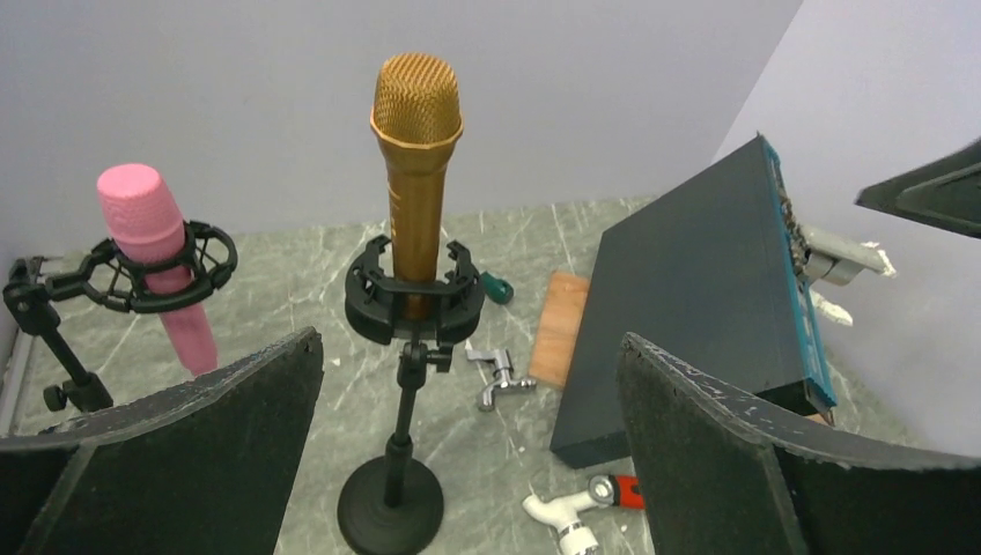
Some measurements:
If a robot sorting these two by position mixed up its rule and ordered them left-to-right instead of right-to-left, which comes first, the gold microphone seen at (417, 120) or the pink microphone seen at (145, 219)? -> The pink microphone
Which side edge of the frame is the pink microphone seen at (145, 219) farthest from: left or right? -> Right
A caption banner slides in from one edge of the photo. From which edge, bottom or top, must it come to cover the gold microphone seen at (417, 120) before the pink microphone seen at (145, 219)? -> Top
